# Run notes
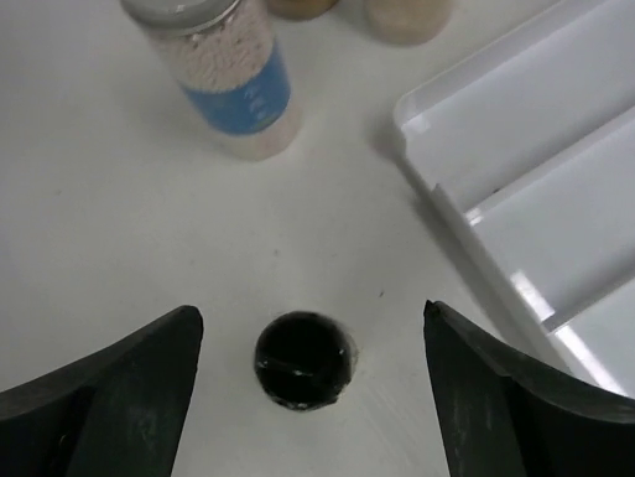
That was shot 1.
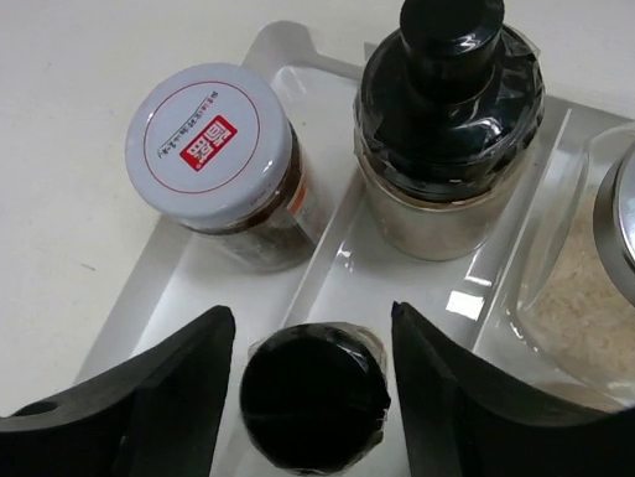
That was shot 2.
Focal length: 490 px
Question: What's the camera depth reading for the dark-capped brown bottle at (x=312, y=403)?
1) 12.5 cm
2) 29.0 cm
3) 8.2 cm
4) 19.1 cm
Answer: 1)

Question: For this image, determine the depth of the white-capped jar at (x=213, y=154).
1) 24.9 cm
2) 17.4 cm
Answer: 2)

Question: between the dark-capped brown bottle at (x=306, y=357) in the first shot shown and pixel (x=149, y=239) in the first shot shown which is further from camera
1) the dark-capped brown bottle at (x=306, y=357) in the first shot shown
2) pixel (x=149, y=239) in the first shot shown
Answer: 2)

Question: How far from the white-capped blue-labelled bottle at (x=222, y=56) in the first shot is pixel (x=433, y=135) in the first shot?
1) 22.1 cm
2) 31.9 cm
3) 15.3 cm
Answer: 3)

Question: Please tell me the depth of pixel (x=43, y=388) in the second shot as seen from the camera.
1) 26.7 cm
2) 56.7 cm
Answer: 1)

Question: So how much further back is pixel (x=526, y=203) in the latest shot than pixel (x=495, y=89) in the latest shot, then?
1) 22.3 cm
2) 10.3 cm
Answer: 2)

